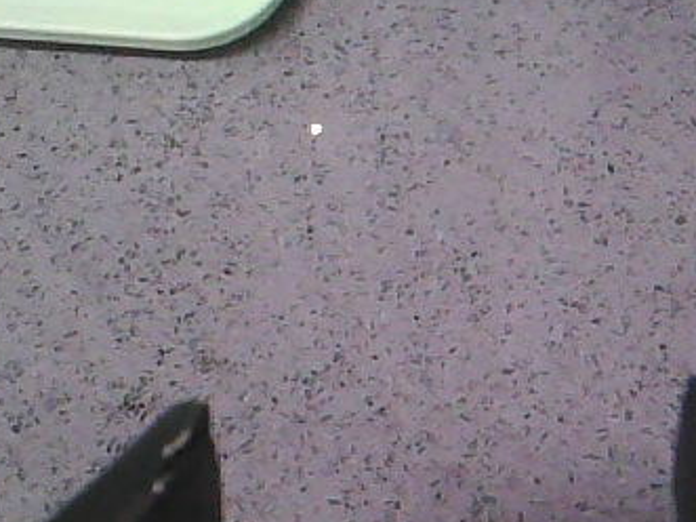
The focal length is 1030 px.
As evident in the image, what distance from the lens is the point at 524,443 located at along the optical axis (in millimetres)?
281

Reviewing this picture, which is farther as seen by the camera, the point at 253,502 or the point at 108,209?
the point at 108,209

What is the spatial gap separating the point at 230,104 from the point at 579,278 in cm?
12.6

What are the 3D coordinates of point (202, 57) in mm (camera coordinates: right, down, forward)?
(-48, -68, 348)

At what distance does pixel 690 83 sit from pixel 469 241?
0.09m

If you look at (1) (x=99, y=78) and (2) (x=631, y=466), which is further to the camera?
(1) (x=99, y=78)

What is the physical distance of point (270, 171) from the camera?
32.6cm

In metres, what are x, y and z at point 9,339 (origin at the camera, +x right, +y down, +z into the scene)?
(-0.096, 0.022, 0.308)

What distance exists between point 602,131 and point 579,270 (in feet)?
0.16

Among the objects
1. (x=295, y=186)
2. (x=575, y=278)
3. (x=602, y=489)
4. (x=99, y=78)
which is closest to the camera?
(x=602, y=489)

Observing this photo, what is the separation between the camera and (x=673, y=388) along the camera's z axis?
11.18 inches

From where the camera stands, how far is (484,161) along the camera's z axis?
1.054ft

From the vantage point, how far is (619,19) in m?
0.34

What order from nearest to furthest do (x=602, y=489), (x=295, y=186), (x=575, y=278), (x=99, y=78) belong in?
(x=602, y=489), (x=575, y=278), (x=295, y=186), (x=99, y=78)

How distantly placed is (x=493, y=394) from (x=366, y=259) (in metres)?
0.06

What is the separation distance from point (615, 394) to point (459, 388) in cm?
4.3

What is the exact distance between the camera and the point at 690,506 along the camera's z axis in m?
0.11

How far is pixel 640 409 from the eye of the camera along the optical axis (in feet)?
0.93

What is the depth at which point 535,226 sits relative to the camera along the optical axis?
310mm

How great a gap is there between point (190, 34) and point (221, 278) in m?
0.09

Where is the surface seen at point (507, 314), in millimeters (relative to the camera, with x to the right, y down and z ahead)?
(46, 16, 298)

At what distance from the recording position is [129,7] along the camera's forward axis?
356 mm

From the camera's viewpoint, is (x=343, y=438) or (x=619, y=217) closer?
(x=343, y=438)
